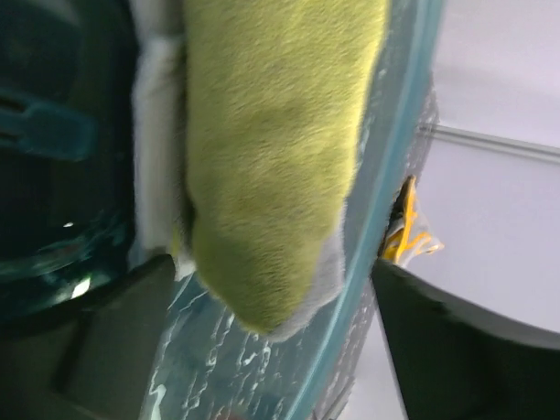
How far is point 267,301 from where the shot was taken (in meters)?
0.121

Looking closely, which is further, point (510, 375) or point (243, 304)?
point (243, 304)

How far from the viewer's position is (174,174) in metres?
0.132

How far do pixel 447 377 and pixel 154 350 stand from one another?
0.094m

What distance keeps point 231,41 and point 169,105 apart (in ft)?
0.106

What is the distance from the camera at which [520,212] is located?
0.864 meters

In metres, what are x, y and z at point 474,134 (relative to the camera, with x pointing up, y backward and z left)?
(0.190, -0.904, -0.492)

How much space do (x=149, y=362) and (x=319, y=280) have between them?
0.213 ft

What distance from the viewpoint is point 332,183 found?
121 millimetres

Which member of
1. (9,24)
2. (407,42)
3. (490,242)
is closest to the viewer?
(9,24)

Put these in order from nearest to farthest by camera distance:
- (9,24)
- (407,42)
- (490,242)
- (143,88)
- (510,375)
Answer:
(510,375), (9,24), (143,88), (407,42), (490,242)

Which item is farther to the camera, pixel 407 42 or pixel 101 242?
pixel 407 42

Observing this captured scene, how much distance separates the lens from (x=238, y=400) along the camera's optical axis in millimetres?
308

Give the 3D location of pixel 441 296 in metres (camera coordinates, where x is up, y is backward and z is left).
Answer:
(-0.023, -0.095, -0.043)

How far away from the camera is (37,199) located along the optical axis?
10.8 centimetres

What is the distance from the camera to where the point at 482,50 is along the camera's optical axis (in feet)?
1.625

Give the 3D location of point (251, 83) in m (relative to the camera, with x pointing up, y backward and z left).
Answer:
(0.038, -0.108, 0.009)

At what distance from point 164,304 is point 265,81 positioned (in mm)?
88

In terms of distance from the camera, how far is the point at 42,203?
11.0 centimetres

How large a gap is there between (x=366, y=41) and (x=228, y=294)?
3.81 inches

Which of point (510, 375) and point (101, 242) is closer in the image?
point (510, 375)

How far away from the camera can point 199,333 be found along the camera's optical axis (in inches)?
8.56

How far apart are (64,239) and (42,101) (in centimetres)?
4.5
